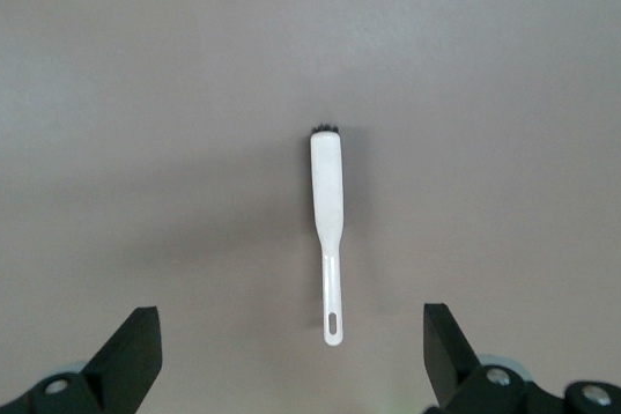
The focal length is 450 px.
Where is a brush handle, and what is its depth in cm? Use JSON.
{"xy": [331, 260], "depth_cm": 61.2}
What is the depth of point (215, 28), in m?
0.599
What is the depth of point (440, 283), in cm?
65.9
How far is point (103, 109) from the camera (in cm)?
61.8
